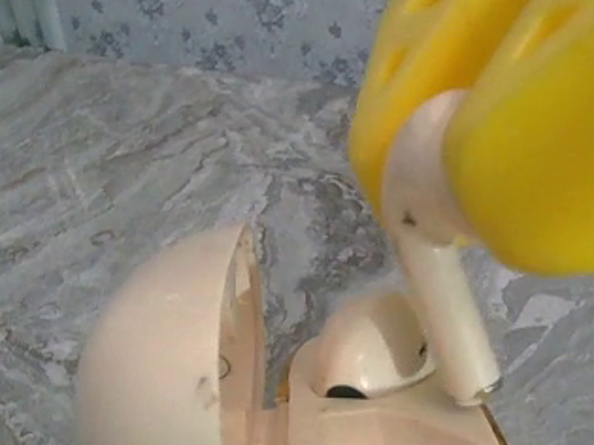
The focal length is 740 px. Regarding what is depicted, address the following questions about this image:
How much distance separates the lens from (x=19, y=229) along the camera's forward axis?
0.424m

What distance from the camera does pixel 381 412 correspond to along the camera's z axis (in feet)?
0.219

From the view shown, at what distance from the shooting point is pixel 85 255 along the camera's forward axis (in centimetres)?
40.1

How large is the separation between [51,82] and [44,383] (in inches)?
13.06

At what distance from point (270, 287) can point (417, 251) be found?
305 millimetres

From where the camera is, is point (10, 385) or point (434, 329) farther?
point (10, 385)

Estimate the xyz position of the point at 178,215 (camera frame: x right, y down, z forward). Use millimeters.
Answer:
(-67, -3, 431)

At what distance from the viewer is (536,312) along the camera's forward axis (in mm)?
348

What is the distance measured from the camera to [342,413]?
67 mm

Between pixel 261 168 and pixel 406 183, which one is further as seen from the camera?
pixel 261 168

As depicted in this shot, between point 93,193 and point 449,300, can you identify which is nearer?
point 449,300

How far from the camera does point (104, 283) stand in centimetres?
38.0

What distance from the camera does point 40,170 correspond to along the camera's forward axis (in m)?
0.477

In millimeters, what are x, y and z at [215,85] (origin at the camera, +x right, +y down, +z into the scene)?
(-61, -104, 582)

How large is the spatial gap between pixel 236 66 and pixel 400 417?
0.610 meters

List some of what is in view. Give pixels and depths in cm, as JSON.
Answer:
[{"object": "rounded lid", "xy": [168, 385], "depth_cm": 5.7}, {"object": "seated earbud", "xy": [357, 347], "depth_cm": 7.2}]

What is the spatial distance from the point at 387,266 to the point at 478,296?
50 mm

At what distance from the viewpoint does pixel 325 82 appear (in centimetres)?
62.8
